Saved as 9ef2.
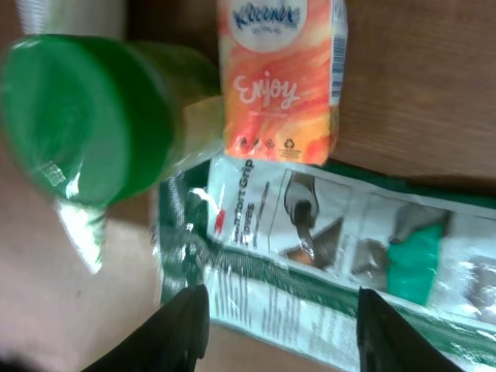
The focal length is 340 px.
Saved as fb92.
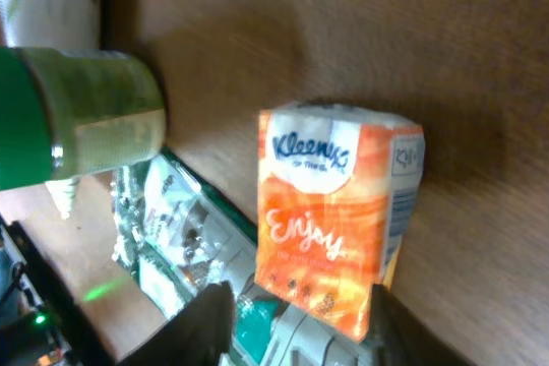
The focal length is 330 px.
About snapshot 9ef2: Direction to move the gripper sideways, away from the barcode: left.
